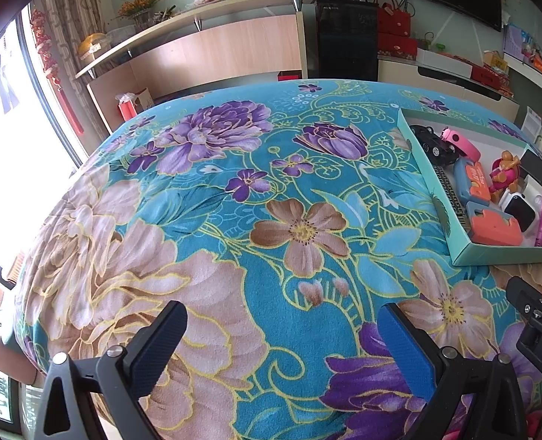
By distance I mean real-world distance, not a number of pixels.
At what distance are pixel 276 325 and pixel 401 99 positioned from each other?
42.3 cm

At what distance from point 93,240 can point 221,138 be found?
21.6 cm

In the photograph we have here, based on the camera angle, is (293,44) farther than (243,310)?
Yes

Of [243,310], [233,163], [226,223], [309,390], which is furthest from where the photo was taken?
[233,163]

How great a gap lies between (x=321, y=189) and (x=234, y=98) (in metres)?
0.309

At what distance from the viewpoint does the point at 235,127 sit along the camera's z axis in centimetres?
31.9

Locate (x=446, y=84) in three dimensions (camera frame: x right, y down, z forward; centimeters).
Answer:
(108.0, -88.6, 93.3)

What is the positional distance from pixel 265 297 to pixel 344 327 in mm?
55

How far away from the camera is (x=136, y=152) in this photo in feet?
1.021

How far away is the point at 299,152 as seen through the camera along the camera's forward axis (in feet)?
0.828

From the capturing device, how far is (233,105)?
1.232 feet

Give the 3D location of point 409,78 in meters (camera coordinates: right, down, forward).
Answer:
(0.811, -0.874, 0.990)

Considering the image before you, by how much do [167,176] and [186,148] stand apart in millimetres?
61

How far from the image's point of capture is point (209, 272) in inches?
6.45

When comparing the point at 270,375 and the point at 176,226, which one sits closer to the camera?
the point at 270,375

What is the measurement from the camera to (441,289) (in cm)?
12.6

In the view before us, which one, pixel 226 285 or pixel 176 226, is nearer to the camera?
pixel 226 285

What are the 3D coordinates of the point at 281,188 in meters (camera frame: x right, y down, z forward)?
(0.010, -0.029, 0.212)

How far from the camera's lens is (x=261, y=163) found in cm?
24.5

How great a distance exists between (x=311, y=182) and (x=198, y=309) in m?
0.149

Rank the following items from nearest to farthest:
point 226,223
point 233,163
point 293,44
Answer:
1. point 226,223
2. point 233,163
3. point 293,44

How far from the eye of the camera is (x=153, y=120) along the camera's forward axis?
1.365 ft

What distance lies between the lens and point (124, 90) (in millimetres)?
1150
